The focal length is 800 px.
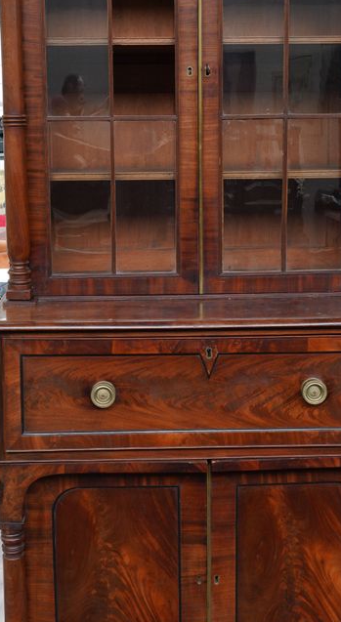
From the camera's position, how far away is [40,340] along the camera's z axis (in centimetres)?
173

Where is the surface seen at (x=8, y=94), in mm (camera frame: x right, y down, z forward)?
(-365, -487, 1788)

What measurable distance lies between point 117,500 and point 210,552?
0.79 ft

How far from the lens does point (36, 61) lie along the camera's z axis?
5.98ft

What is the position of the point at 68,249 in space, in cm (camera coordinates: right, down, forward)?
(-24, -15, 193)

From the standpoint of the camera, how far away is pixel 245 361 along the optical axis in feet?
5.78

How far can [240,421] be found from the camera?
1.78 meters

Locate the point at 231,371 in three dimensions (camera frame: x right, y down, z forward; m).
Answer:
(0.13, 0.13, 1.76)

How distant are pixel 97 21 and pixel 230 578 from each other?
4.33 feet

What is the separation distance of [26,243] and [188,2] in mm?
669

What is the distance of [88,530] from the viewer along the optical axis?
1.87 metres

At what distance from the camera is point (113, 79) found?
1.88m

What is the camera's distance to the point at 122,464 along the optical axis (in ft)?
5.90

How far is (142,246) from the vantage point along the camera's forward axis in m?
1.93

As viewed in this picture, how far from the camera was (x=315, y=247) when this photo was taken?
1931mm

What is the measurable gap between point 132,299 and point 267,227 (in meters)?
0.37

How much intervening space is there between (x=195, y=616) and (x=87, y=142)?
1.13 m

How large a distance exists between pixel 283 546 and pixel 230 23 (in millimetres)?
1215
